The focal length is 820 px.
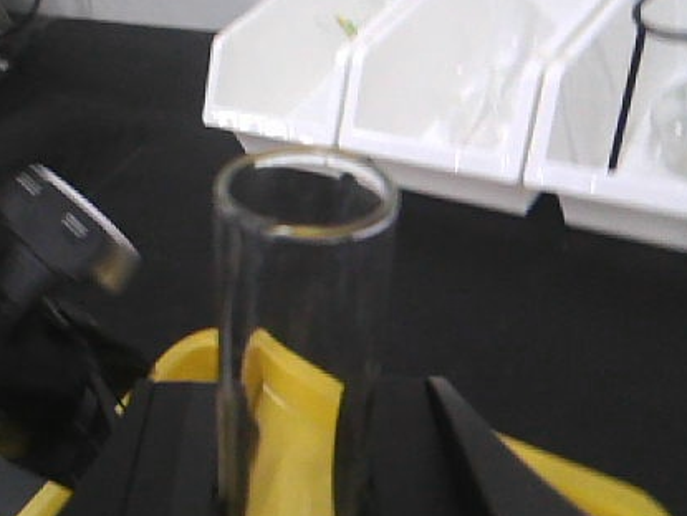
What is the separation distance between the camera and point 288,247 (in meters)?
0.091

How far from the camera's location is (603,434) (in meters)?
0.461

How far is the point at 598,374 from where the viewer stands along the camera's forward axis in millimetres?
490

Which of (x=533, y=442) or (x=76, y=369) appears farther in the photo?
(x=533, y=442)

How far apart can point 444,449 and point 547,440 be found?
385 mm

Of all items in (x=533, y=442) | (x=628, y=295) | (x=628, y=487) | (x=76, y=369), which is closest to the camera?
(x=76, y=369)

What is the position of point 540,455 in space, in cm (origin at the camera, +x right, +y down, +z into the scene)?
(9.7, 9.7, 41.8)

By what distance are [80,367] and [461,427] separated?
0.973ft

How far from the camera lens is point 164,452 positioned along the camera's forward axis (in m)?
0.095

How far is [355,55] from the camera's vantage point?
623 millimetres

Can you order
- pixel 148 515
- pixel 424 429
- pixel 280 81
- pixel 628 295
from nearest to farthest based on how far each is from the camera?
pixel 148 515
pixel 424 429
pixel 628 295
pixel 280 81

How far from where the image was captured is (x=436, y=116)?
0.701 metres

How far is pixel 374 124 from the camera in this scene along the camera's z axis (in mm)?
645

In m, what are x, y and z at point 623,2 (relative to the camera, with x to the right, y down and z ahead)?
(0.191, -0.176, 0.572)

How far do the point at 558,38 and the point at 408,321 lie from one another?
216 mm

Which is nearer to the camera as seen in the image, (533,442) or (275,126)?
(533,442)

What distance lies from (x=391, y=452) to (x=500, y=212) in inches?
20.80

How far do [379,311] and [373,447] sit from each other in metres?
0.016

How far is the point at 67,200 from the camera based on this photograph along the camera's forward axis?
0.342 metres

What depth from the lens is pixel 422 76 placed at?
0.678 metres

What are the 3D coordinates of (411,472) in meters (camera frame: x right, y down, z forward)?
(0.008, 0.025, 0.098)

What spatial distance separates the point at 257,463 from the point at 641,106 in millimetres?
531
